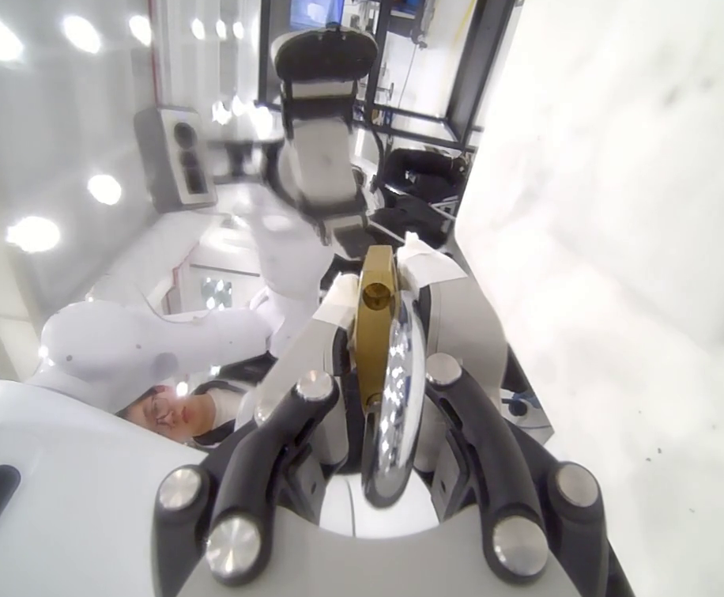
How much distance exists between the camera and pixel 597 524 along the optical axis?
6.2 centimetres

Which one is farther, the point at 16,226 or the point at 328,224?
the point at 16,226

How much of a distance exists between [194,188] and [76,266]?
5.09 metres

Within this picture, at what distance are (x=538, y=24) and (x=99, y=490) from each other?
608mm

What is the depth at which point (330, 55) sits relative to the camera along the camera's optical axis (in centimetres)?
20.9

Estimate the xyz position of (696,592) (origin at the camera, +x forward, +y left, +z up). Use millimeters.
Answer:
(160, -159, -142)

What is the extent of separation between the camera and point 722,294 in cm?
16.9

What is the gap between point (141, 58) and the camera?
4394 millimetres

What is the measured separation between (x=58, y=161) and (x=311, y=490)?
16.567 feet

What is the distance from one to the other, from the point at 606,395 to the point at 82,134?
17.013 feet

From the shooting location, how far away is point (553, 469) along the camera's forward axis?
7.1 cm

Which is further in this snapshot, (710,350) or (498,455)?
(710,350)

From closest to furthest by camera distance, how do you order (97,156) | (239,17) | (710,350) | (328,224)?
(710,350) < (328,224) < (97,156) < (239,17)

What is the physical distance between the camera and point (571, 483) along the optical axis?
0.07 m

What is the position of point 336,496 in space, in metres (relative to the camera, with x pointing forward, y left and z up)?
(0.348, 0.024, -0.180)

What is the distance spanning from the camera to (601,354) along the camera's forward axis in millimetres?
251

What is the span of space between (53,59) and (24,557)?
16.099 ft

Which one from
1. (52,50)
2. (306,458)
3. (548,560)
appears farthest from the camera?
(52,50)

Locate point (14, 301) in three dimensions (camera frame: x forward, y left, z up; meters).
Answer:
(3.763, 3.402, -0.033)

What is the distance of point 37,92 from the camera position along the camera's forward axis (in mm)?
3489

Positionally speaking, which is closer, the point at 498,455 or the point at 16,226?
the point at 498,455

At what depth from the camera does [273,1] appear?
1044 mm
